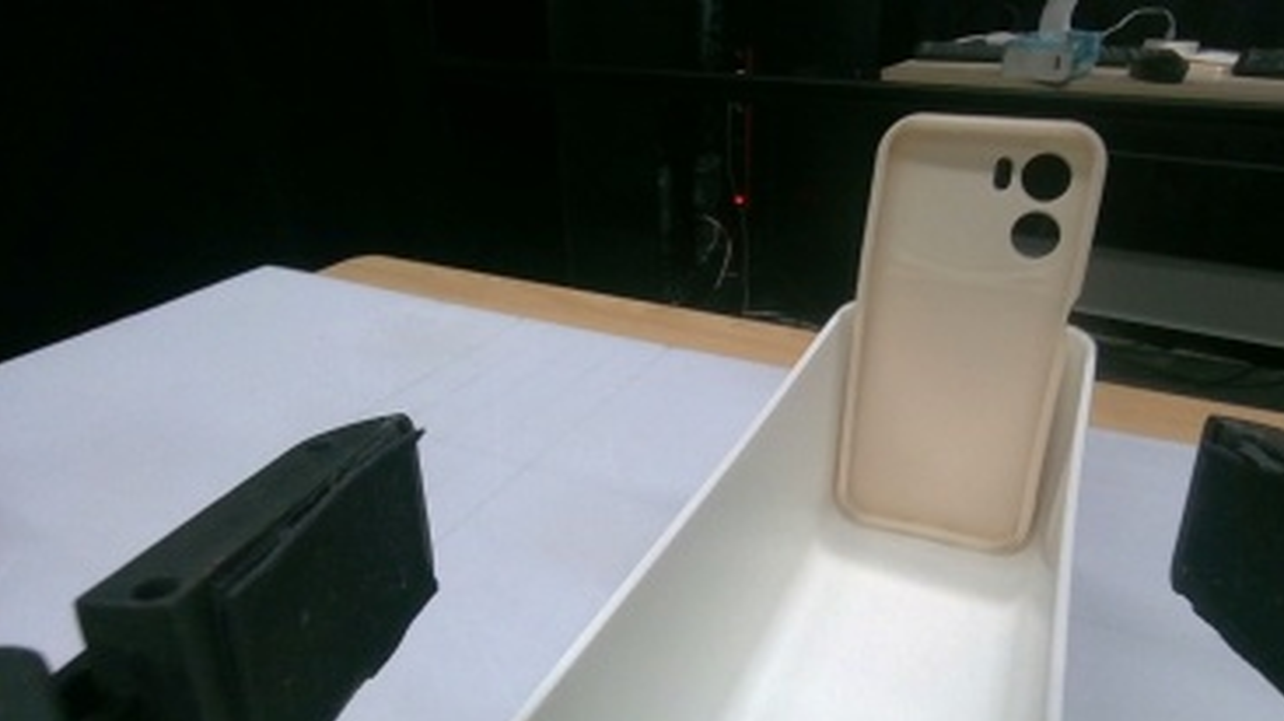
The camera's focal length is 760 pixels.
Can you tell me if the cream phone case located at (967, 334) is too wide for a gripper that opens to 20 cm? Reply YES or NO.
NO
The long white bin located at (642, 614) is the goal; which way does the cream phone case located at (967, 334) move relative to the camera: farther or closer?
closer
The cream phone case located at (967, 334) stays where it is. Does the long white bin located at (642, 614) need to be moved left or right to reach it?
right
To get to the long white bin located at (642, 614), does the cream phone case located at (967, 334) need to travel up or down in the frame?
down
